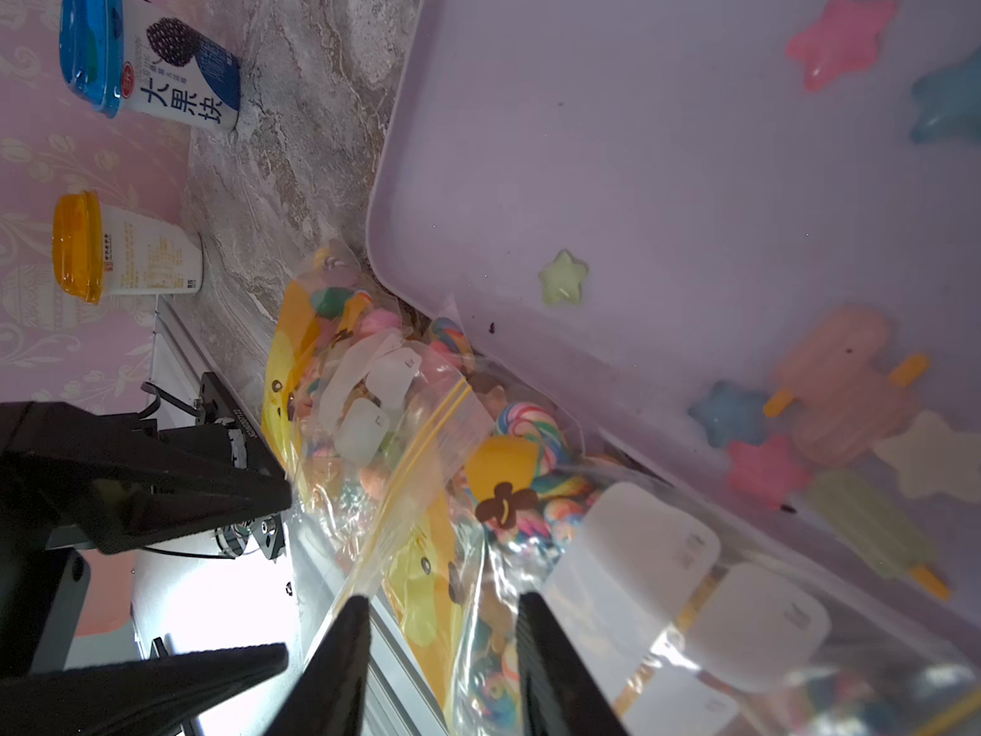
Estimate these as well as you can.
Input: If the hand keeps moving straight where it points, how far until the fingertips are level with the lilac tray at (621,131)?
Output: roughly 120mm
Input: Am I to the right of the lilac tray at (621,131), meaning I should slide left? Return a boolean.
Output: false
